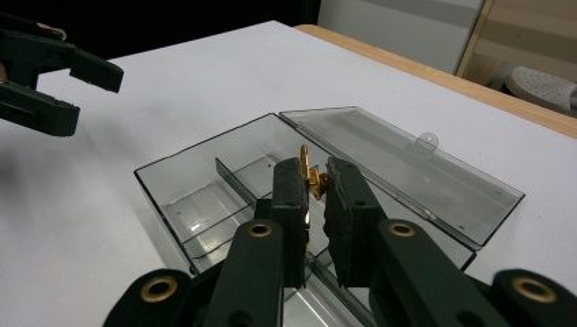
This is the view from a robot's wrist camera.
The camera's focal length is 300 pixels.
[request] What's the range from the camera to the box @ (x=225, y=184)?
[a] 143 mm [b] 255 mm [c] 455 mm
[reply] [b] 255 mm
[request] Tell me the distance from the viewpoint to the spot at pixel (x=142, y=205).
[a] 154 mm [b] 100 mm [c] 371 mm [d] 239 mm
[reply] [d] 239 mm
[request] Find the distance between the spot at pixel (x=252, y=250) and the camera.
[a] 43 mm [b] 61 mm
[reply] [b] 61 mm
[request] I want the one farther from the camera, the spot at pixel (x=89, y=222) or the spot at pixel (x=418, y=18).
[a] the spot at pixel (x=89, y=222) [b] the spot at pixel (x=418, y=18)
[reply] [b] the spot at pixel (x=418, y=18)
[request] In this image, which is closer: the spot at pixel (x=219, y=150) or the spot at pixel (x=497, y=68)?
[a] the spot at pixel (x=219, y=150) [b] the spot at pixel (x=497, y=68)
[reply] [a] the spot at pixel (x=219, y=150)
